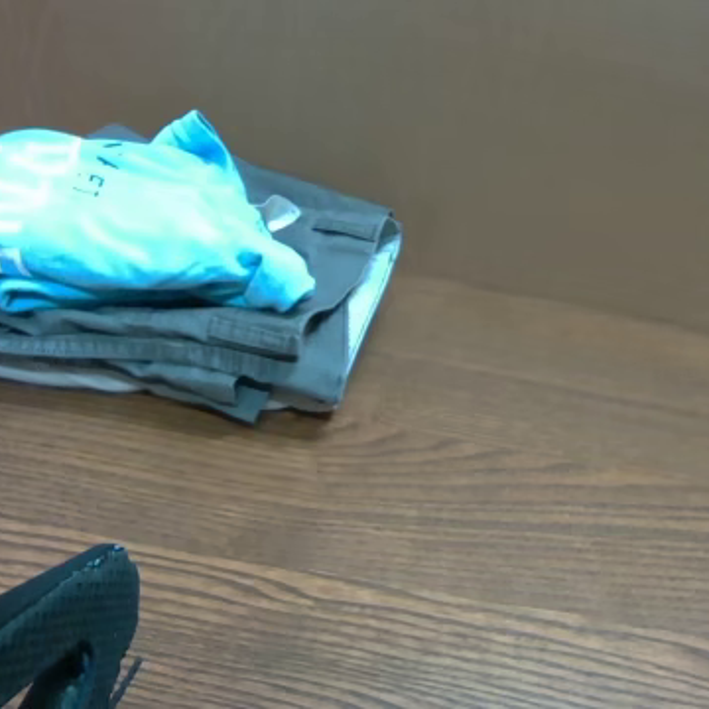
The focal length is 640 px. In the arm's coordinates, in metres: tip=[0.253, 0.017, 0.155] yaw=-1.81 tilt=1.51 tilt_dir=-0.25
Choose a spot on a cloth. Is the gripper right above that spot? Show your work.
Cloth: pixel (77, 223)
Going straight down, the gripper lands: below the picture
Error right in the picture ≈ -0.181 m
Error up in the picture ≈ 0.254 m
Picture right, in the arm's axes = (cos(yaw), sin(yaw)) = (cos(-1.81), sin(-1.81)) = (-0.237, -0.972)
Picture up, in the arm's axes = (-sin(yaw), cos(yaw)) = (0.972, -0.237)
Move = error right · picture right + error up · picture up = -0.181 · (-0.237, -0.972) + 0.254 · (0.972, -0.237) = (0.290, 0.116) m
New position = tip + move = (0.253, 0.017) + (0.290, 0.116) = (0.543, 0.133) m
Distance to move = √(0.290² + 0.116²) = 0.312 m
Lined up (within 0.02 m)? 0.312 ≥ 0.02, so no
